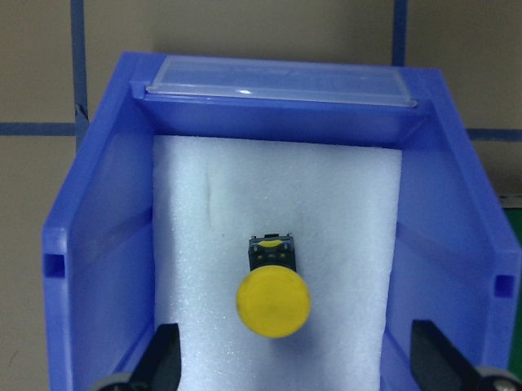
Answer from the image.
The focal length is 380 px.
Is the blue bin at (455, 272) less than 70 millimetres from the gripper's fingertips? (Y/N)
N
